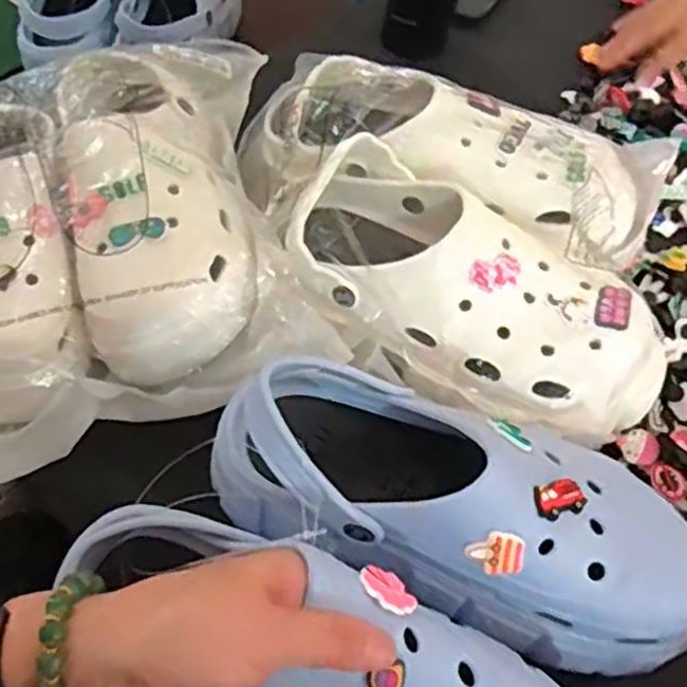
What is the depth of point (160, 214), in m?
0.445
